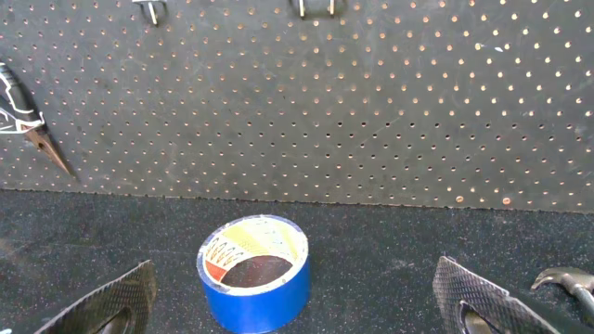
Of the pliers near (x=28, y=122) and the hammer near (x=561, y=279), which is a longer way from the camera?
the pliers
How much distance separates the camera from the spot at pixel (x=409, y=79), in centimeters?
roughly 31 cm
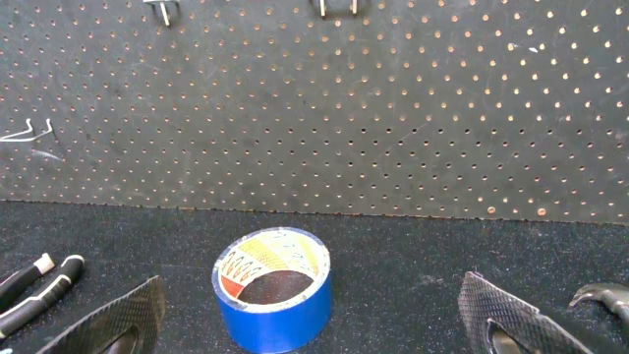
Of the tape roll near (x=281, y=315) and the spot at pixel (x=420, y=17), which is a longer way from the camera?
the spot at pixel (x=420, y=17)
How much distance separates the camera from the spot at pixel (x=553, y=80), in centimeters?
roughly 29 cm
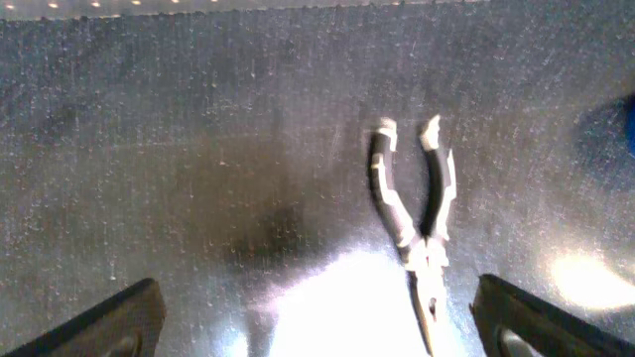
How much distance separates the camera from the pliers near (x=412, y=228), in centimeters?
roughly 23 cm
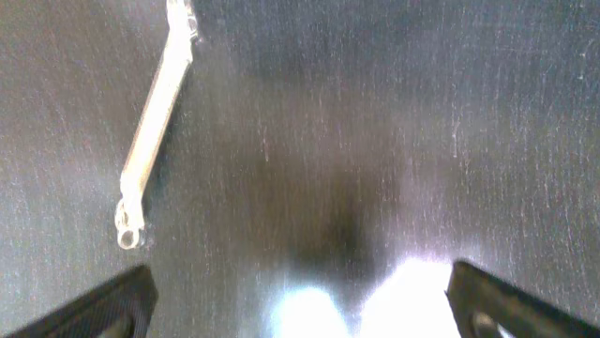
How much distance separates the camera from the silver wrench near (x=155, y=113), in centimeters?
roughly 25 cm
